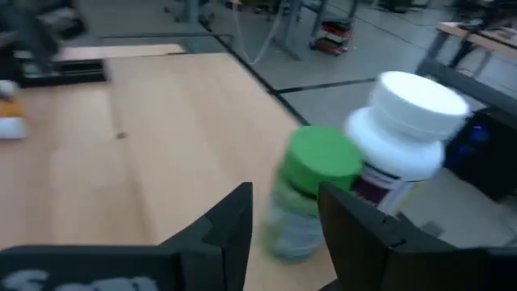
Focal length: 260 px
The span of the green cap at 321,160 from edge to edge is 1.6 inches.
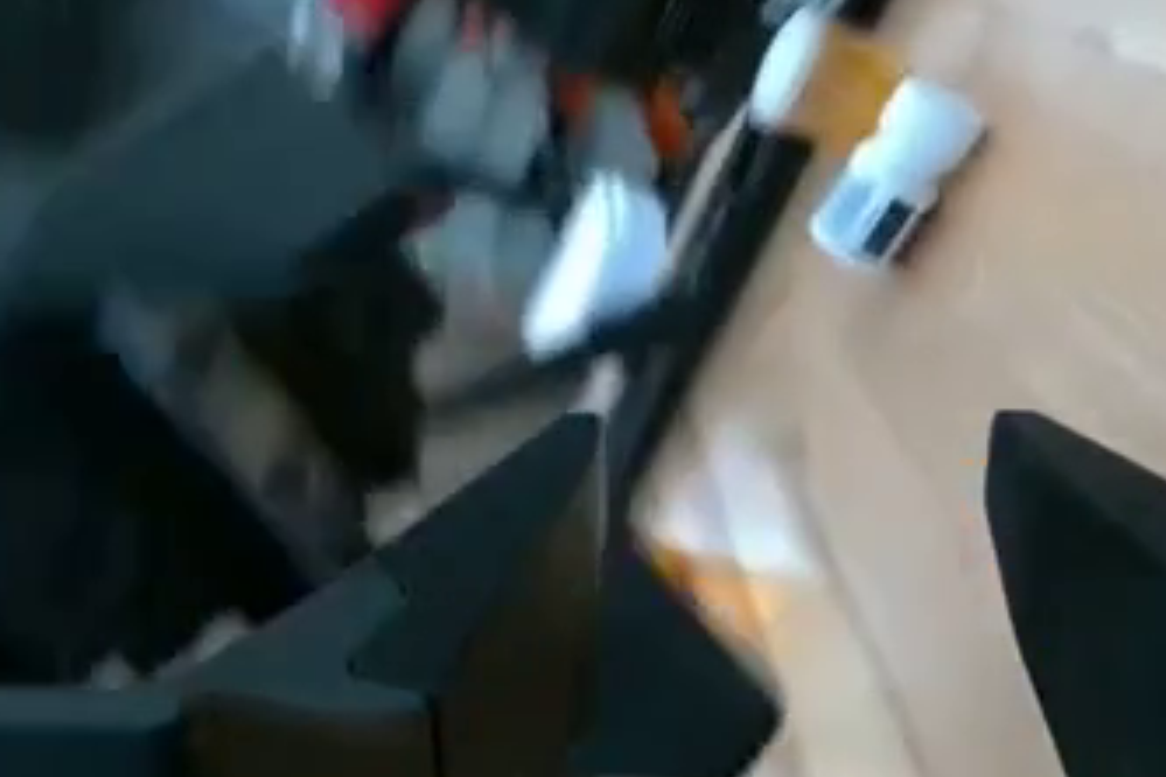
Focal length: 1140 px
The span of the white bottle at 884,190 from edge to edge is 1.3 inches.
